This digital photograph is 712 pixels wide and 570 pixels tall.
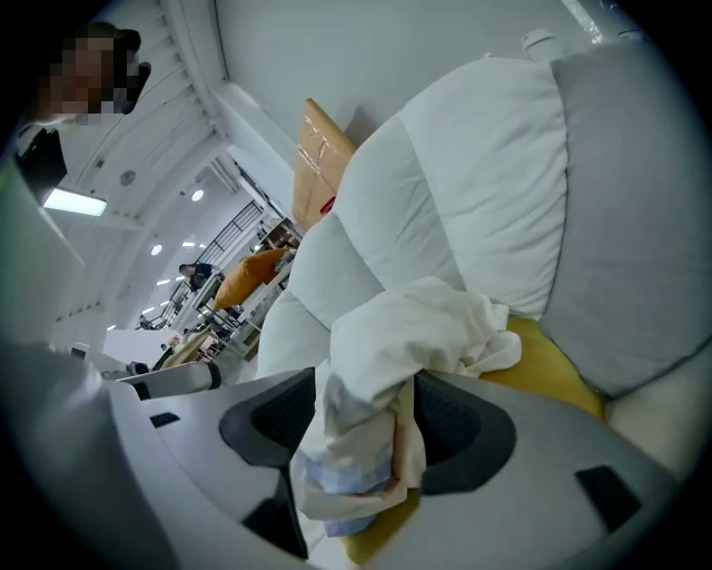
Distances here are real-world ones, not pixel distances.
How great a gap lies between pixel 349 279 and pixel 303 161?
117.7 centimetres

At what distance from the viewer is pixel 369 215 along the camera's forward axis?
0.979ft

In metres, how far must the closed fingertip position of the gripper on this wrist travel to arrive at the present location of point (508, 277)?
0.204

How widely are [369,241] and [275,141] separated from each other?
70.40 inches

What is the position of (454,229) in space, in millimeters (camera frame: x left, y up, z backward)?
(-132, 78, -204)

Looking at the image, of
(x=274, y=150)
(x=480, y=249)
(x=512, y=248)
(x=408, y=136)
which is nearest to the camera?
(x=512, y=248)

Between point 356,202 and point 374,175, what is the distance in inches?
2.53

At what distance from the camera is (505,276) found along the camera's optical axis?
0.533 ft

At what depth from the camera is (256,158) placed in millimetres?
1749

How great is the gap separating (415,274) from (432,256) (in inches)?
1.61

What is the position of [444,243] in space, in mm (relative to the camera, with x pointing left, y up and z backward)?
(-127, 64, -226)

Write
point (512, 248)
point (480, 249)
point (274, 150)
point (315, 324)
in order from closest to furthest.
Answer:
point (512, 248) → point (480, 249) → point (315, 324) → point (274, 150)

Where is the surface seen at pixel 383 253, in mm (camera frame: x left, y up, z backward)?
(-46, 62, -299)

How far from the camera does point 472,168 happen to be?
145 mm

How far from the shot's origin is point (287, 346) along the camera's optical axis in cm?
33.9

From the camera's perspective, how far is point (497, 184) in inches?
5.04

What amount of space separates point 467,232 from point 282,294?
0.464 meters

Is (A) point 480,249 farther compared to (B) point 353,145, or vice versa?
(B) point 353,145

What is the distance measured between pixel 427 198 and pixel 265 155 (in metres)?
2.161

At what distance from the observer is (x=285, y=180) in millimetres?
1693

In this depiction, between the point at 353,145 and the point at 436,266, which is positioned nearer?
the point at 436,266

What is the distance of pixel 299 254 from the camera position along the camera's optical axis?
0.438 m

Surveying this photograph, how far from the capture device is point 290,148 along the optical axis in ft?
4.197

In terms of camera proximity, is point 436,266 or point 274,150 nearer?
point 436,266

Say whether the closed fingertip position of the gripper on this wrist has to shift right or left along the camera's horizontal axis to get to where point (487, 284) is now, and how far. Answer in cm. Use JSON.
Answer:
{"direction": "right", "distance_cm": 17.7}

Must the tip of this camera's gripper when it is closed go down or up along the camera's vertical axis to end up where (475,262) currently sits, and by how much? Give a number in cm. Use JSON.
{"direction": "up", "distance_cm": 8.6}

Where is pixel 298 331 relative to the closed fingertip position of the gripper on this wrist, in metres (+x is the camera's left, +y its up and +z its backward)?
(0.130, -0.049, -0.263)
